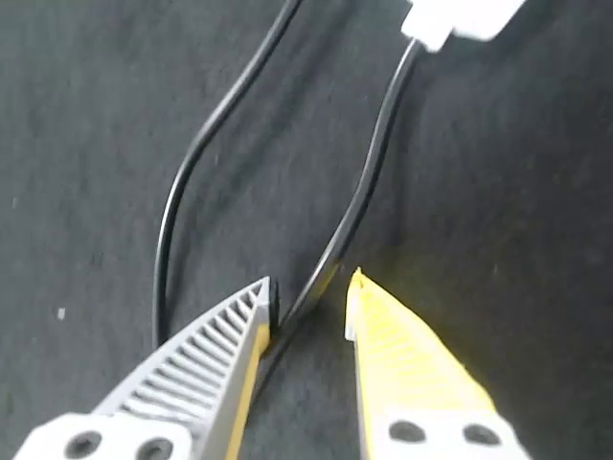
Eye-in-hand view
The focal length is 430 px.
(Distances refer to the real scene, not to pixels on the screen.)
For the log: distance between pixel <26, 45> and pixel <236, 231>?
10.2 cm
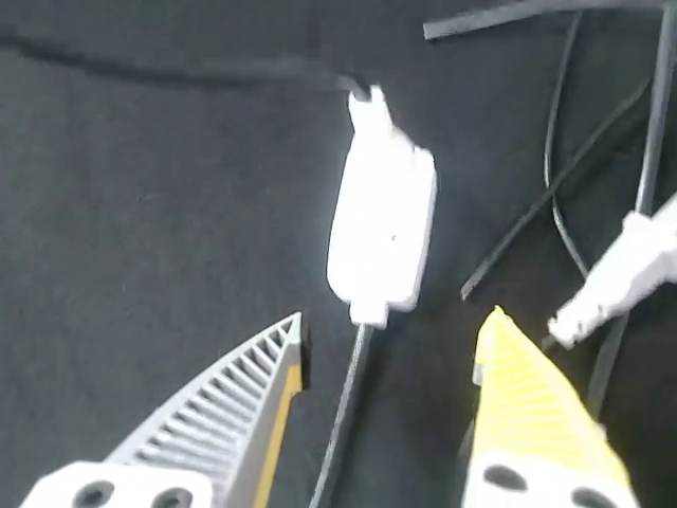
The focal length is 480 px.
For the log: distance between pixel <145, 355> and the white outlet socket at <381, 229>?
10.4 cm
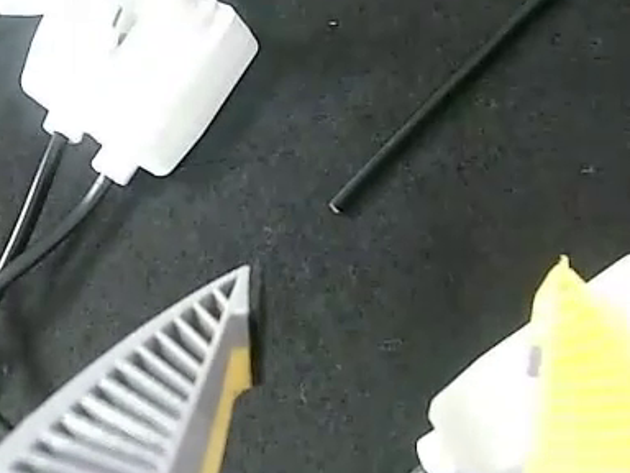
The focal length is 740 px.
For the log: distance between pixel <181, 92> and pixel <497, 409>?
11.4 cm
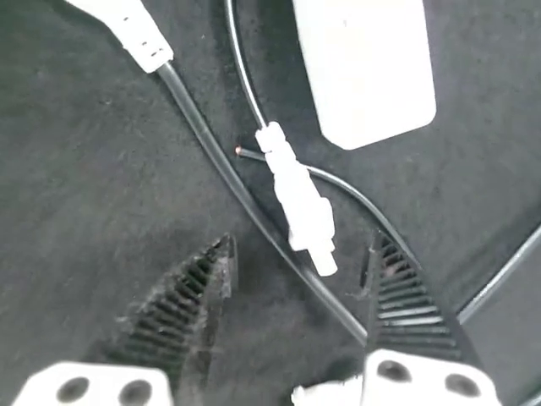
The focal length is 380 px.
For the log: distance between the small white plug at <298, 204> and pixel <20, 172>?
8.9 cm
